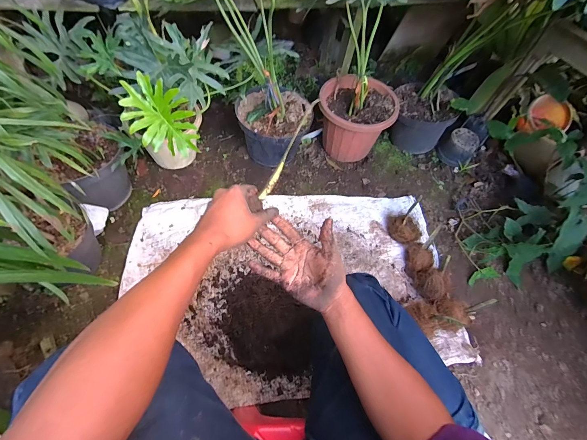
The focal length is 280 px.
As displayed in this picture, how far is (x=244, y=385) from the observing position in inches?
27.34

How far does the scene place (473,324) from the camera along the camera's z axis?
0.875m

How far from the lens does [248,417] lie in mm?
613

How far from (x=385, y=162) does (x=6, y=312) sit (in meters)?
1.309

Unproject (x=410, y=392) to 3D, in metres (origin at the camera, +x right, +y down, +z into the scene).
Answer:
(0.162, 0.239, 0.391)

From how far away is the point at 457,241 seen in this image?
1034 millimetres

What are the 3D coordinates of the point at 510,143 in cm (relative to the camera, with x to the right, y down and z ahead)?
(92.6, -32.5, 121.0)

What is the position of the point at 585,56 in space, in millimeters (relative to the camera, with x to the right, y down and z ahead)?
(978, -548, 948)

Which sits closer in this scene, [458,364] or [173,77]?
[173,77]

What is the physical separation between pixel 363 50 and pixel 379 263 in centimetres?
69.8

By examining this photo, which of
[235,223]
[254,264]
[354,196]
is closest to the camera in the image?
[235,223]

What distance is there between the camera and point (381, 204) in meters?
1.071

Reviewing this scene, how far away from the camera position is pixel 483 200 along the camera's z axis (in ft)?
3.865

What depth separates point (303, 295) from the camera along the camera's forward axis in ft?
1.503

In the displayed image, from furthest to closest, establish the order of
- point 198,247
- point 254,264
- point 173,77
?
point 173,77 → point 254,264 → point 198,247

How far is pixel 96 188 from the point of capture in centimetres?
87.0

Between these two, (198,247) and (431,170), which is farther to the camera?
(431,170)

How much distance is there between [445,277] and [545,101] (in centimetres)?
107.0

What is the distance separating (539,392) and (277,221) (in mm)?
908

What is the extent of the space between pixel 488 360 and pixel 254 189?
33.64 inches

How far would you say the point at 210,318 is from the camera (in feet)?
2.573

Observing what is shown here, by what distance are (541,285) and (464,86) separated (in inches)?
43.16

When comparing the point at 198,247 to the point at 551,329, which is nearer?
the point at 198,247
